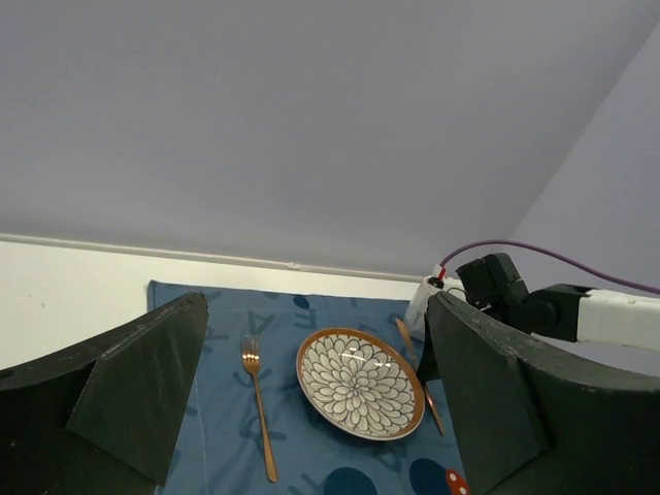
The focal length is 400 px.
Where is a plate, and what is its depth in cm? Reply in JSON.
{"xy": [359, 382], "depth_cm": 62.8}
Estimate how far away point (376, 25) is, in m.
0.626
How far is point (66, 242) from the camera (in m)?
0.655
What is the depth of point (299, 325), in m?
0.695
